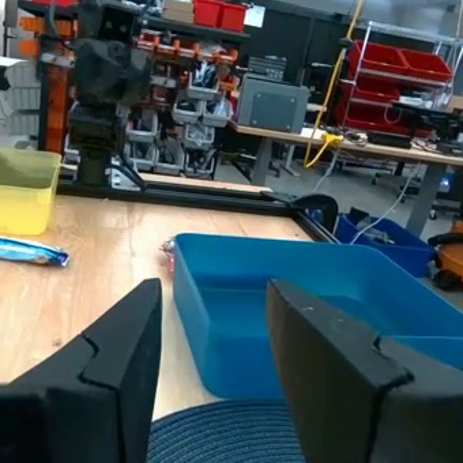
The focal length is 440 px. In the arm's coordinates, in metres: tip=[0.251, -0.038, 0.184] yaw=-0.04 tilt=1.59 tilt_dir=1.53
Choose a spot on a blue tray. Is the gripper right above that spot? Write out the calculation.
Blue tray: pixel (226, 264)
Where the gripper would land: below the picture
Error right in the picture ≈ 0.074 m
Error up in the picture ≈ 0.370 m
Picture right, in the arm's axes = (cos(yaw), sin(yaw)) = (cos(-0.04), sin(-0.04)) = (0.999, -0.040)
Picture up, in the arm's axes = (-sin(yaw), cos(yaw)) = (0.040, 0.999)
Move = error right · picture right + error up · picture up = 0.074 · (0.999, -0.040) + 0.370 · (0.040, 0.999) = (0.089, 0.367) m
Target = tip + move = (0.251, -0.038) + (0.089, 0.367) = (0.340, 0.329) m
Distance to move = √(0.089² + 0.367²) = 0.378 m
Lined up (within 0.02 m)? 0.378 ≥ 0.02, so no
